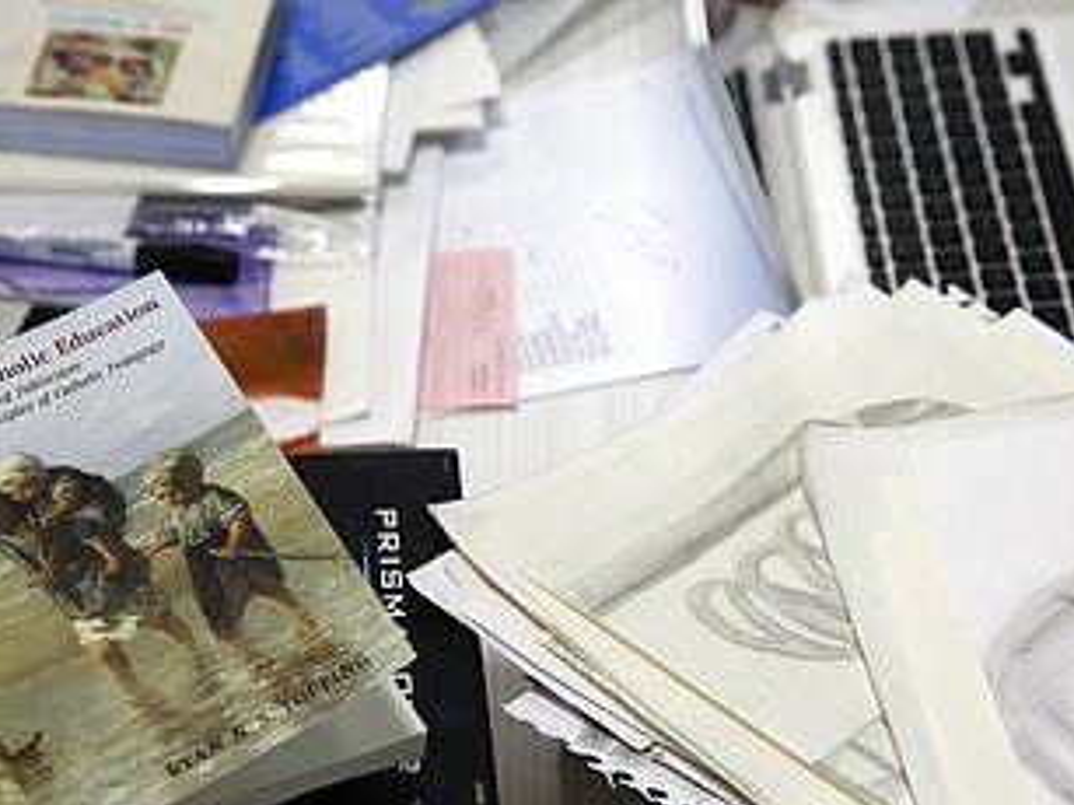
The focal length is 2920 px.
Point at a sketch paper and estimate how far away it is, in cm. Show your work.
Pixel: (708, 523)
Opposite edges: (729, 775), (806, 306)
Size in the image = sqrt((806 - 729)^2 + (775 - 306)^2) = 475 px
Real size ≈ 15.7 cm
Depth = focal length * real size / size in the image = 2920 * 15.7 / 475 = 96.5 cm
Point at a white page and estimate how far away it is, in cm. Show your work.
Pixel: (610, 229)
Opposite edges: (526, 96), (690, 365)
Size in the image = sqrt((690 - 526)^2 + (365 - 96)^2) = 315 px
Real size ≈ 12.9 cm
Depth = focal length * real size / size in the image = 2920 * 12.9 / 315 = 119.6 cm
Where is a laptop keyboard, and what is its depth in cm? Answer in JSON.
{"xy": [970, 176], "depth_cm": 117.8}
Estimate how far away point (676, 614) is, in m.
0.950
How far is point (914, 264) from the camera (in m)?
1.146
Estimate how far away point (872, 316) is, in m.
1.054
